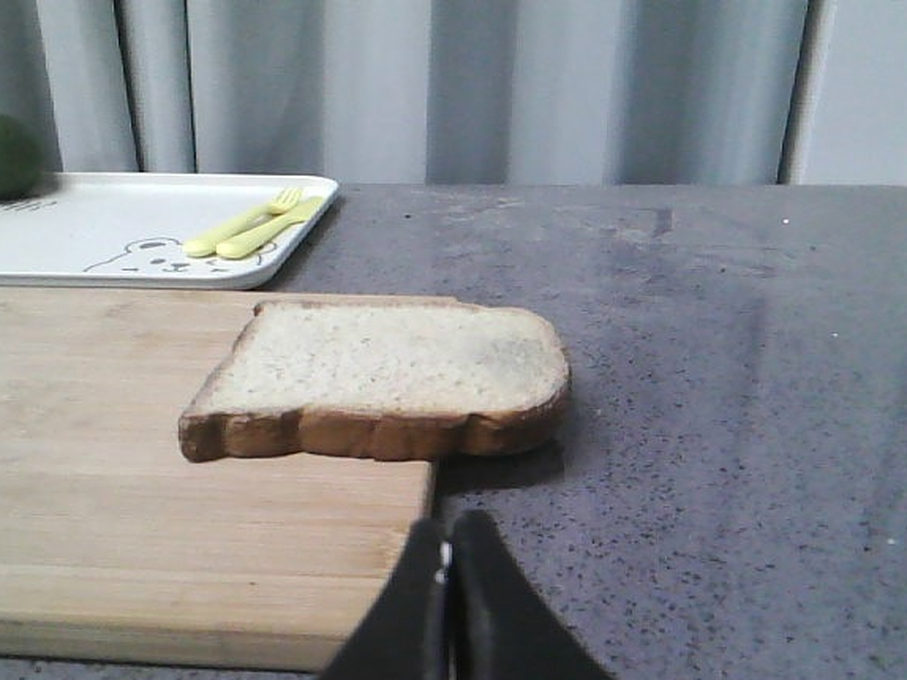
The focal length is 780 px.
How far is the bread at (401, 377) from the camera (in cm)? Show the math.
Real size ≈ 13.7 cm
Edges: (207, 379), (569, 376)
Size in the image = √((569 − 207)² + (379 − 376)²) = 362 px
Depth = focal length × real size / size in the image = 780 × 13.7 / 362 = 29.5 cm
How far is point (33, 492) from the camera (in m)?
0.258
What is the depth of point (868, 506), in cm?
27.3
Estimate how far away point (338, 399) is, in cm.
27.9
